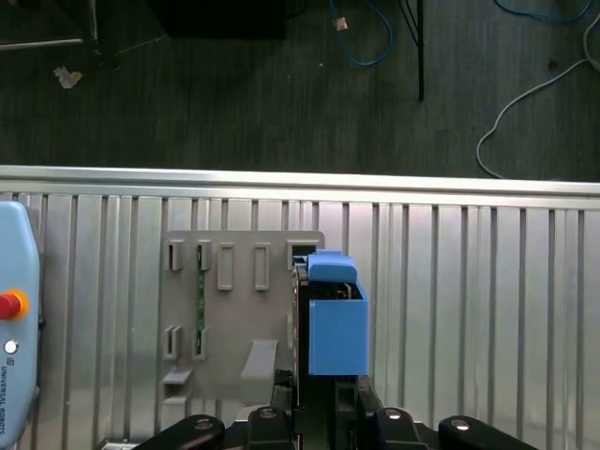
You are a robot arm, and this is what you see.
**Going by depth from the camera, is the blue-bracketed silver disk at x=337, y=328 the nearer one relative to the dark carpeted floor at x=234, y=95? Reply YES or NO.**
YES.

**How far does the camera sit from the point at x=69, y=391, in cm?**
About 47.8 cm.

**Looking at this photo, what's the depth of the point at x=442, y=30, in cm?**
About 133.8 cm.

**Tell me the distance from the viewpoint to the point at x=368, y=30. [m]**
About 1.333 m.

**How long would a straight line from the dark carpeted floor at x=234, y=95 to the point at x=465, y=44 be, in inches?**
About 33.8 in.

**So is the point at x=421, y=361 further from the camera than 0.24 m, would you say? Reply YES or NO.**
YES.

